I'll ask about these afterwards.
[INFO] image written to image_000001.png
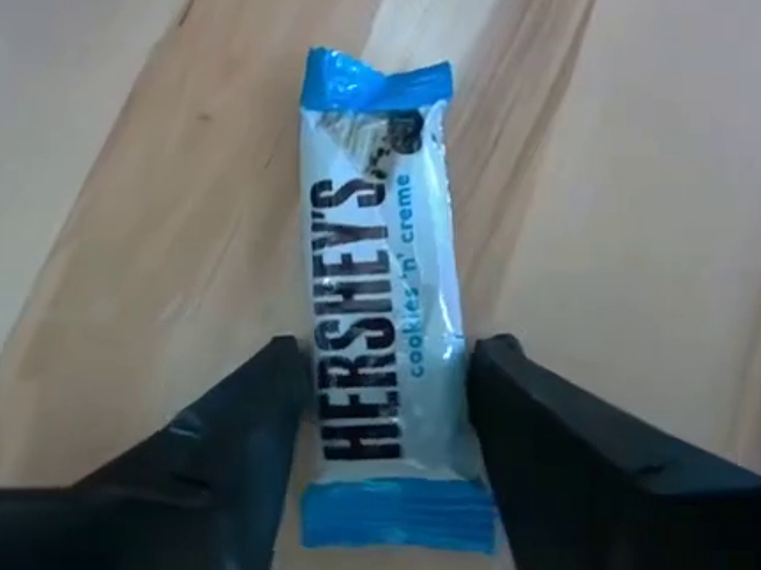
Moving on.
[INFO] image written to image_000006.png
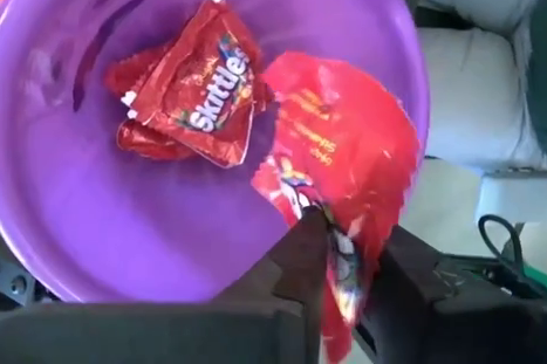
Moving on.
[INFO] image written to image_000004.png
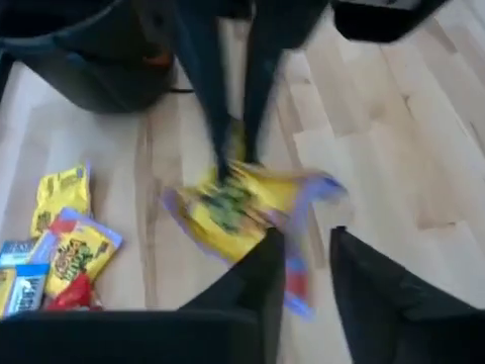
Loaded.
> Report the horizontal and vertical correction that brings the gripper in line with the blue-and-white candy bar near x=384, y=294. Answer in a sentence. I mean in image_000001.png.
Move 0.1 inches to the left and 0.8 inches up to align with the blue-and-white candy bar near x=384, y=294.
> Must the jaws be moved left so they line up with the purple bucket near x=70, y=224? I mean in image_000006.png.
yep
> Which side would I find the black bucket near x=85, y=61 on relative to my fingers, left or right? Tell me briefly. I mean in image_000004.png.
That's left.
